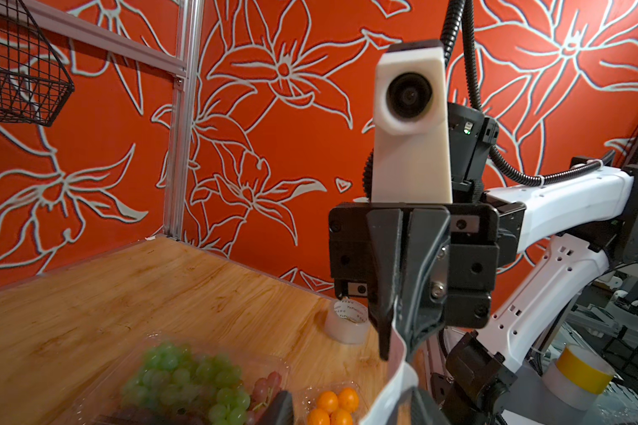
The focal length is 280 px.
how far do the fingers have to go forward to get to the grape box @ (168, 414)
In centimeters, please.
12.1
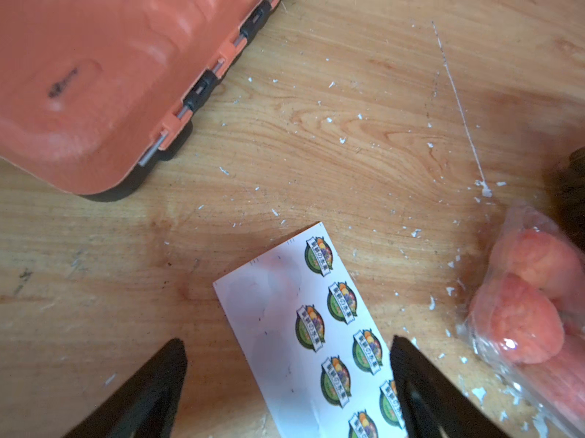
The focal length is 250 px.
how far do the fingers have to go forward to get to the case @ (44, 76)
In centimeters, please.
3.5
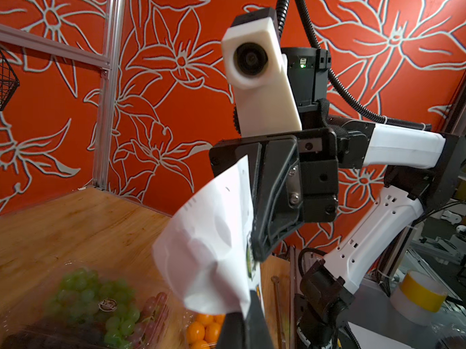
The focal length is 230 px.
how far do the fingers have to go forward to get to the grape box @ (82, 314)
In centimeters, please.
13.6
